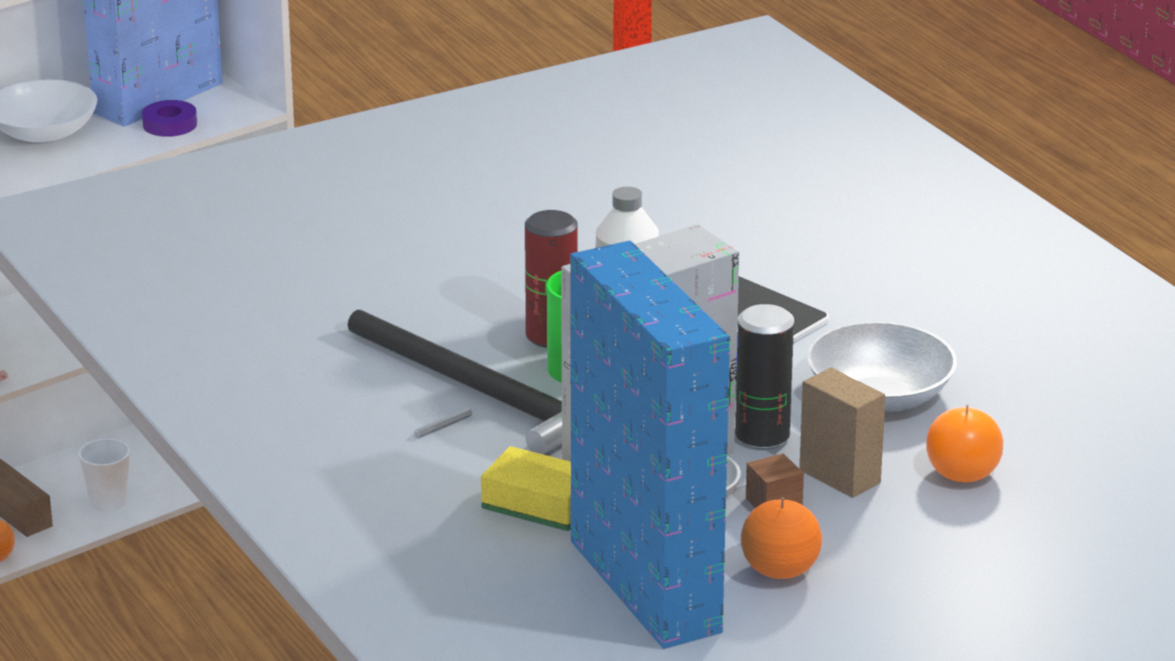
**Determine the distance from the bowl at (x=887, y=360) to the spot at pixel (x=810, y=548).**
around 0.40 m

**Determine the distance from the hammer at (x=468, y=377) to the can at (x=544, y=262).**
around 0.14 m

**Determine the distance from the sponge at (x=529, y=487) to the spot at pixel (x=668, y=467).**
around 0.28 m

